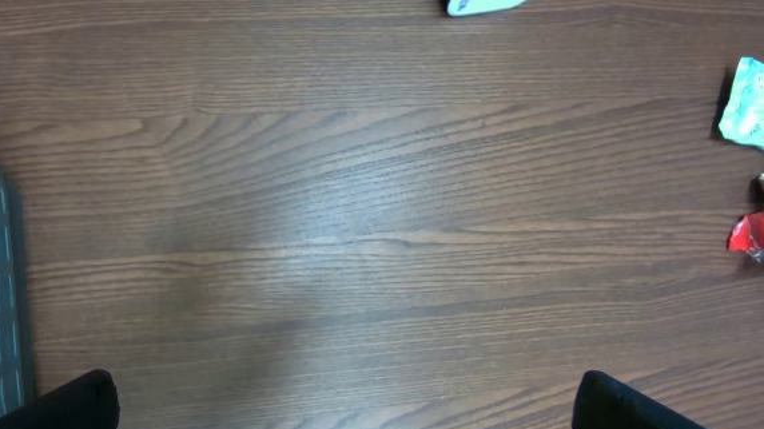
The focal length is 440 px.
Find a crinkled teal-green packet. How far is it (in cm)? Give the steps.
Pixel: (741, 127)
Endpoints: (741, 60), (741, 143)
Size in the image = 143 - 60 = 83 px
Actual size ≈ 8.8 cm
Depth = focal length * actual size / size in the image = 440 * 8.8 / 83 = 46.7 cm
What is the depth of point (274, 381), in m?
0.396
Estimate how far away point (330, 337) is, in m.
0.404
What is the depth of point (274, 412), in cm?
39.5
